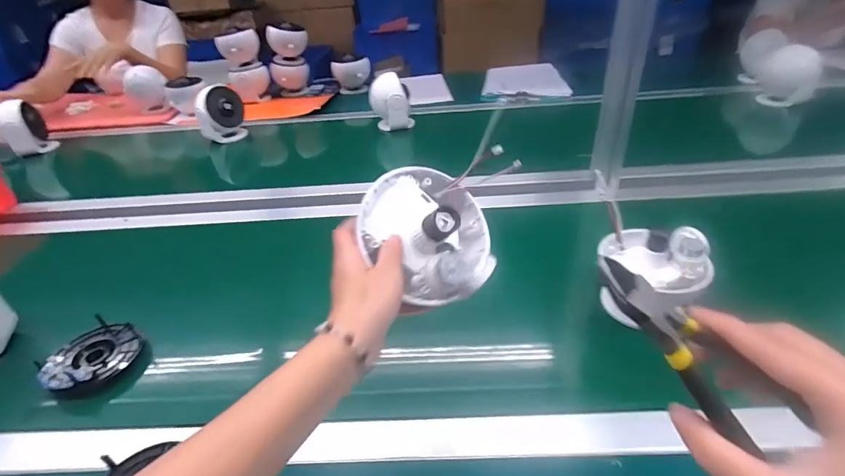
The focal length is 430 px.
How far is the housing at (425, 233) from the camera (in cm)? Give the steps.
Endpoints: (355, 234), (490, 234)
Actual size ≈ 11.3 cm
Size in pixels = 490 - 355 = 135 px
Distance from the camera = focal length * actual size / size in pixels = 430 * 11.3 / 135 = 36.0 cm
